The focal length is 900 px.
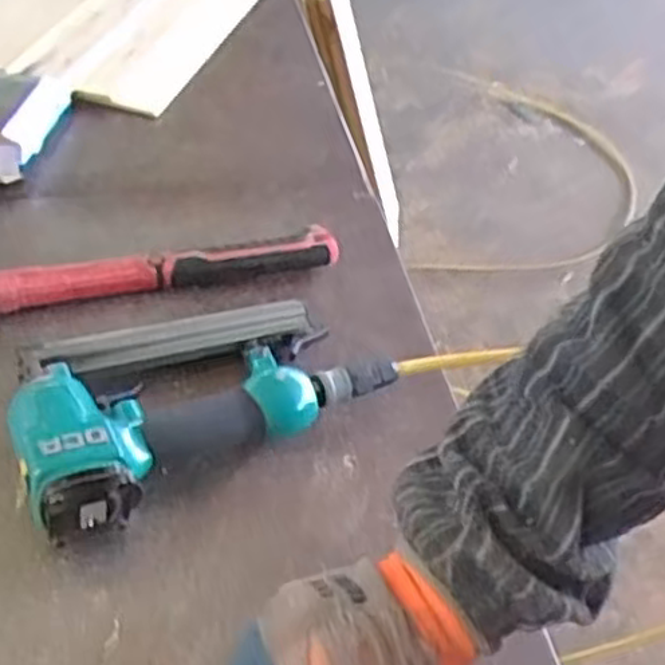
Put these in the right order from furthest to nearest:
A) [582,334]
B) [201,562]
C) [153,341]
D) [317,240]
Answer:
[317,240]
[153,341]
[201,562]
[582,334]

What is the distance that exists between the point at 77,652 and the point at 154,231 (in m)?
0.413

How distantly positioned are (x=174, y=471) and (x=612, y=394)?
0.298 m

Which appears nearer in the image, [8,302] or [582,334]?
[582,334]

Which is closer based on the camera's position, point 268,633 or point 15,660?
point 268,633

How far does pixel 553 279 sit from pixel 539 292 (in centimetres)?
7.4

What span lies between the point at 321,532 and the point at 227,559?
65 millimetres

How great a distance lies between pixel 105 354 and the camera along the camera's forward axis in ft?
2.055

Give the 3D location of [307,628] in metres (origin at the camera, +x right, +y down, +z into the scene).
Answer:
(-0.011, 0.134, 0.406)

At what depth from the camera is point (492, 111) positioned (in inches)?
98.90

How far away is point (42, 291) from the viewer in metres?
0.692

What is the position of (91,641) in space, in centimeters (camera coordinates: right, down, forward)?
(-13.5, 17.3, 49.9)

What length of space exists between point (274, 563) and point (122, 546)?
0.093m

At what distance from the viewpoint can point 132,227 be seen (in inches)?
31.79

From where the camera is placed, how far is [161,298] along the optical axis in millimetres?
714

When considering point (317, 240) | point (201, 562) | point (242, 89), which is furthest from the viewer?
point (242, 89)

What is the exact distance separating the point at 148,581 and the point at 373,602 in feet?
0.536

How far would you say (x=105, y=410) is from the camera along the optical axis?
57.4 centimetres

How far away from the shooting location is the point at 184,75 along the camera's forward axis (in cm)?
108.4

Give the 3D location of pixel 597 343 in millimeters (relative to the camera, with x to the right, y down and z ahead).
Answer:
(118, 5, 407)

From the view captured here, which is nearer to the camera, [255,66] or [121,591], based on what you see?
[121,591]

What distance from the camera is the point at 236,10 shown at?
1.133 metres

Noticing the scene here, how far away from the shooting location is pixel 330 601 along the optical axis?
1.378 ft
